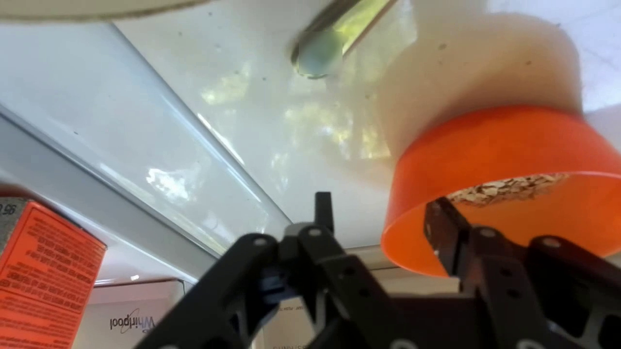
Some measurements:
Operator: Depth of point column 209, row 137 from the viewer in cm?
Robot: 20 cm.
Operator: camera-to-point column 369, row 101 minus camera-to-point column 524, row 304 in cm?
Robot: 8 cm.
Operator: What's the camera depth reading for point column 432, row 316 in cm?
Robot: 9 cm.
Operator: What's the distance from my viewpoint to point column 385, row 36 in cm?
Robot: 14 cm.
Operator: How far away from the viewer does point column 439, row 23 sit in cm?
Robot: 13 cm.
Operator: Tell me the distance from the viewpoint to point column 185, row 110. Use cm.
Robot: 18 cm.
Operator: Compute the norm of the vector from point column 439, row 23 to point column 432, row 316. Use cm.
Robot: 10 cm.
